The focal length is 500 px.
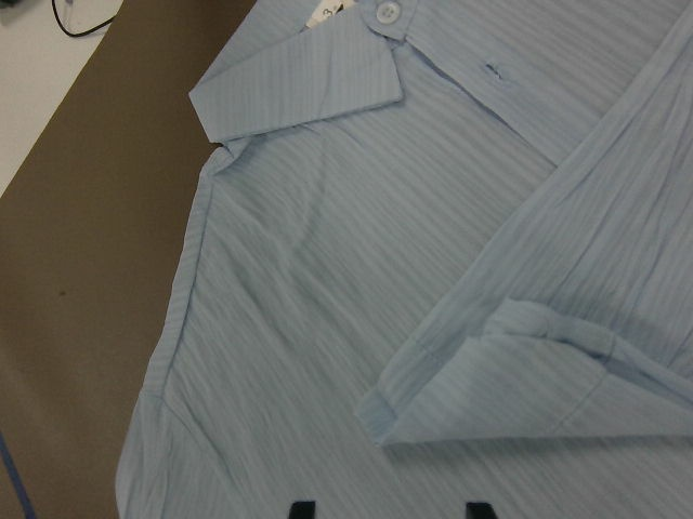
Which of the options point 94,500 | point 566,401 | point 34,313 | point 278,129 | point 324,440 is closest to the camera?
point 566,401

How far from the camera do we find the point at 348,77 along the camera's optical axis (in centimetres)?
26.3

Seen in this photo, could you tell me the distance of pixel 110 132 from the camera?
34.7 cm

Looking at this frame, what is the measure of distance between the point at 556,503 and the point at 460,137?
15.9 centimetres

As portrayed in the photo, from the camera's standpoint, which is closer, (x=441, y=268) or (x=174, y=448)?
(x=441, y=268)

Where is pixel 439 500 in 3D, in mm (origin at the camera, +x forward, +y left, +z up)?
(217, -40, -105)

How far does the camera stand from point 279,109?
27.8 centimetres

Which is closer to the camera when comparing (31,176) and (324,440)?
(324,440)

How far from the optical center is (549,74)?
0.218 m

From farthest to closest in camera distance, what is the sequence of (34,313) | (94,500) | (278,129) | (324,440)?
1. (34,313)
2. (94,500)
3. (278,129)
4. (324,440)

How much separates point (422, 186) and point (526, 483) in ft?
0.445

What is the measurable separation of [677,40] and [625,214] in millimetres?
72

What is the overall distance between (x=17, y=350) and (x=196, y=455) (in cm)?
18.3

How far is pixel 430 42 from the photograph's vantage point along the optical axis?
9.60 inches

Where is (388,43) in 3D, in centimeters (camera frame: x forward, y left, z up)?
(25.5, -2.1, 10.9)

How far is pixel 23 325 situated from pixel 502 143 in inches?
13.96

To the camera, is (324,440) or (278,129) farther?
(278,129)

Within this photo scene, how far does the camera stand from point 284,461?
0.256 metres

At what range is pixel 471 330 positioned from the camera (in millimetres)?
219

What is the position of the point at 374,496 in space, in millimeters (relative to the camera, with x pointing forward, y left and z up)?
(231, -12, -111)

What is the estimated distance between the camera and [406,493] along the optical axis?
0.735ft

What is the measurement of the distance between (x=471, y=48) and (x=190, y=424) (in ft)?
0.820

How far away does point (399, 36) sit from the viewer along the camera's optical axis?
252mm
